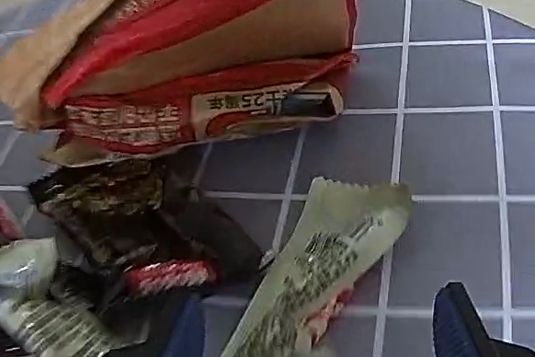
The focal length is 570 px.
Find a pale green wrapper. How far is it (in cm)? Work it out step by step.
Position in the image: (314, 297)
Edges: (268, 268), (341, 307)
Size in pixels = √((341 − 268)² + (307 − 268)²) = 83 px
Real size ≈ 2.1 cm
Depth = focal length × real size / size in pixels = 570 × 2.1 / 83 = 14.4 cm
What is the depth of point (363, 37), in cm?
22.3
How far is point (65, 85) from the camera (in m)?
0.152
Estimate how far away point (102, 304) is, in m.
0.142
